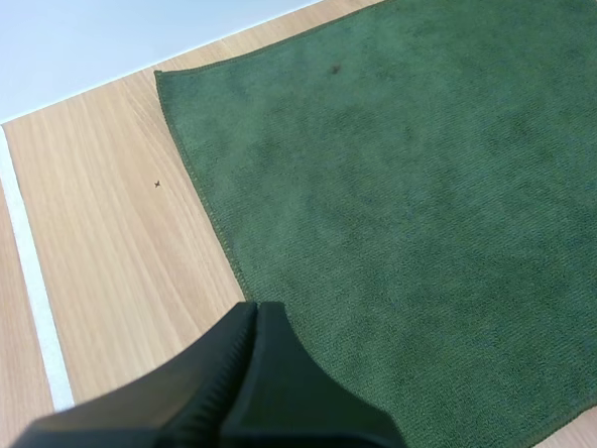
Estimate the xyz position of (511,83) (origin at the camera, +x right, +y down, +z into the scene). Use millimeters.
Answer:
(178, -118, 321)

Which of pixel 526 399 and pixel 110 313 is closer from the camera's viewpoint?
pixel 526 399

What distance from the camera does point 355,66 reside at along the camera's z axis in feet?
1.09

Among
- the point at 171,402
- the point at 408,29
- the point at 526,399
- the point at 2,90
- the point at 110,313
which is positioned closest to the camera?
the point at 171,402

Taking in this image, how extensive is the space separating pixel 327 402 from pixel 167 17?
1.107 feet

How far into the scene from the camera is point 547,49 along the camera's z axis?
0.33 metres

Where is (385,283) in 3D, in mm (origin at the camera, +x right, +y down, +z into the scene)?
(59, 40, 265)

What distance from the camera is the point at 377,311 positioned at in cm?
25.8

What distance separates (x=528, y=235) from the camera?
0.27 m

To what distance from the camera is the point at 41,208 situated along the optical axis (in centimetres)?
29.7

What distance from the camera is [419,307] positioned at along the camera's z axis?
10.15 inches

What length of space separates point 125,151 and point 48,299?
0.12m

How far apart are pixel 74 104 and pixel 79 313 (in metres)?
0.18

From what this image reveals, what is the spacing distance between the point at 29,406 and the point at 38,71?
243mm

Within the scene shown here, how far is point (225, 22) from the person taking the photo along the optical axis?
342 mm

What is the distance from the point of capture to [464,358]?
0.24 m

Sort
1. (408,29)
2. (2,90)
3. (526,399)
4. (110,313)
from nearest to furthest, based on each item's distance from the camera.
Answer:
(526,399) < (110,313) < (2,90) < (408,29)

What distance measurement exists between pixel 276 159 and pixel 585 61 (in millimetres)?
277

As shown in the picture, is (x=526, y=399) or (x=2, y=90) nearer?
(x=526, y=399)

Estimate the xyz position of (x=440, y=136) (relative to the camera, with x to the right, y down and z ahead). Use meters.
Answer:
(0.111, -0.069, 0.305)

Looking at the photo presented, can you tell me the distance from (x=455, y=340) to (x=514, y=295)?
52 millimetres

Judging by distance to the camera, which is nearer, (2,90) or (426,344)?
(426,344)

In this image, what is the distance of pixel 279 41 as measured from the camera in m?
0.35
